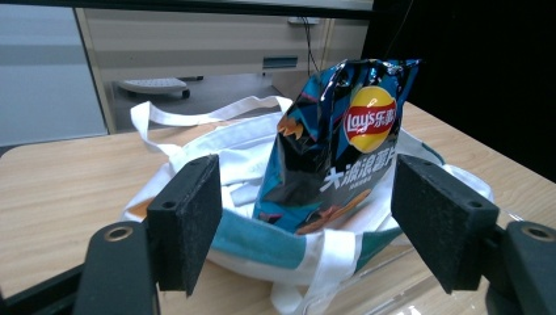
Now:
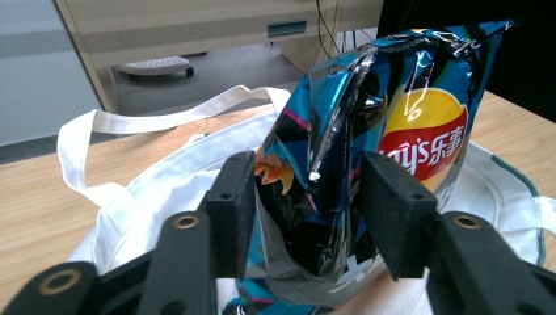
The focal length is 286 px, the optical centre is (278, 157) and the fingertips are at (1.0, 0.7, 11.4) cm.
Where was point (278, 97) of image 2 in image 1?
[283, 102]
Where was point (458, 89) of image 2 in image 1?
[390, 90]
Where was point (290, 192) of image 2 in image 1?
[301, 137]
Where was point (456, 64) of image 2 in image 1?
[390, 77]
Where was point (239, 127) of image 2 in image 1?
[255, 121]
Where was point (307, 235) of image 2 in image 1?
[310, 155]
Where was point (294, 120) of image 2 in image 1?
[306, 98]
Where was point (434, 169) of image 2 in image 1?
[378, 130]
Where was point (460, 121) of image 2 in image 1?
[392, 106]
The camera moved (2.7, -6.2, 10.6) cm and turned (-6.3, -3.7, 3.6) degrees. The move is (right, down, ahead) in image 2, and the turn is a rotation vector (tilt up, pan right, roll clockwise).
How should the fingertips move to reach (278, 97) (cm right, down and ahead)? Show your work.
Same point in image 1: (283, 102)
Lens distortion: small
With the camera's turn undone = (283, 102) rotated by (6.3, 3.7, -3.6) degrees = (297, 68)
Disparity in y = 68 - 97 = -29 px
Pixels from centre = 68 - 157 = -89 px
Depth = (focal length × move down - pixels from centre × move ahead) / disparity = (286 × (-6.2) - (-89) × 10.6) / (-29) = (-1773.2 - (-943.4)) / (-29) = -829.8 / (-29) = 28.6 cm
Right of the camera = (x - centre x) × depth / focal length = (278 - 278) × 28.6 / 286 = 0.0 cm
Down from the camera = (y - centre y) × depth / focal length = (97 - 157) × 28.6 / 286 = -6.0 cm
Offset = (right, down, depth) - fingertips = (0.0, -6.0, 28.6) - (1.0, 0.7, 11.4) = (-1.0, -6.7, 17.2) cm
Is that point where the fingertips would close? no
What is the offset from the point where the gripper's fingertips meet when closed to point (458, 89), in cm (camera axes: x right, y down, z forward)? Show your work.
Same point in image 1: (390, 90)
Lens distortion: small
With the camera's turn undone = (390, 90) rotated by (6.3, 3.7, -3.6) degrees = (410, 45)
Disparity in x = 410 - 458 = -48 px
Pixels from centre = 410 - 278 = 132 px
Depth = (focal length × move right - pixels from centre × move ahead) / disparity = (286 × 2.7 - 132 × 10.6) / (-48) = (772.2 - 1399.2) / (-48) = -627 / (-48) = 13.1 cm
Right of the camera = (x - centre x) × depth / focal length = (458 - 278) × 13.1 / 286 = 8.2 cm
Down from the camera = (y - centre y) × depth / focal length = (89 - 157) × 13.1 / 286 = -3.1 cm
Offset = (right, down, depth) - fingertips = (8.2, -3.1, 13.1) - (1.0, 0.7, 11.4) = (7.2, -3.8, 1.7) cm
Is that point where the fingertips would close? no
